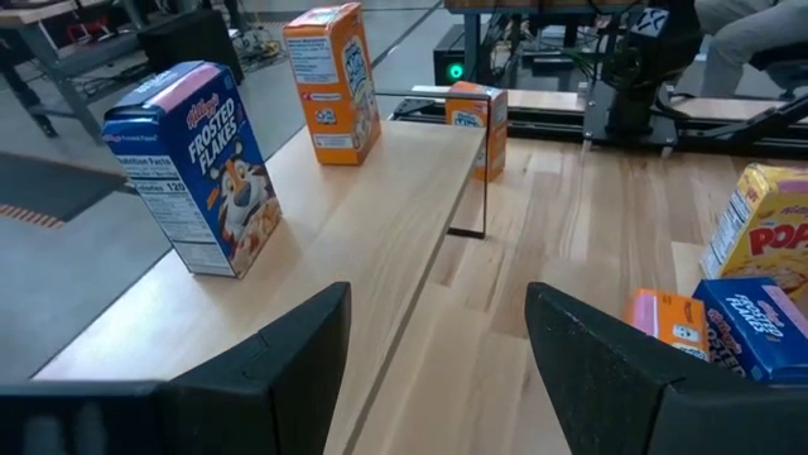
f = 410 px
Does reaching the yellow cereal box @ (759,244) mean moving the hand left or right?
right
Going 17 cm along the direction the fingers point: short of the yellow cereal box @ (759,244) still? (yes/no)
yes
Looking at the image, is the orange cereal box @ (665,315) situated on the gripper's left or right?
right
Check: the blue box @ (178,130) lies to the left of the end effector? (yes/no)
yes
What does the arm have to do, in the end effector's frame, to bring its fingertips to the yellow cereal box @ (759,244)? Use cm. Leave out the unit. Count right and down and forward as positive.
30.3, 7.9, 23.9
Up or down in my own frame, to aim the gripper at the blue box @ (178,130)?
up
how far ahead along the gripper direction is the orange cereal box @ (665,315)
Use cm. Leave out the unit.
12.0
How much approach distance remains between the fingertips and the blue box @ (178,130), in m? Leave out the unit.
0.125
